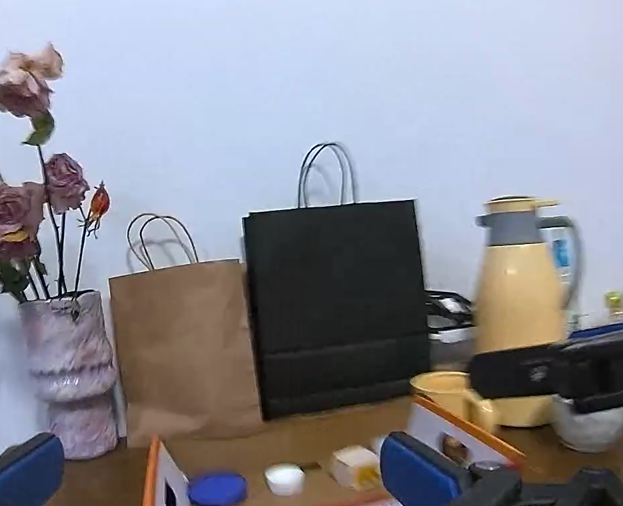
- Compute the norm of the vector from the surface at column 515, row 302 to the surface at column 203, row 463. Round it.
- ~0.45 meters
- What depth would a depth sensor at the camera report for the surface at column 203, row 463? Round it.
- Around 0.53 meters.
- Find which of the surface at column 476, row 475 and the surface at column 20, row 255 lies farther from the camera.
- The more distant is the surface at column 20, row 255.
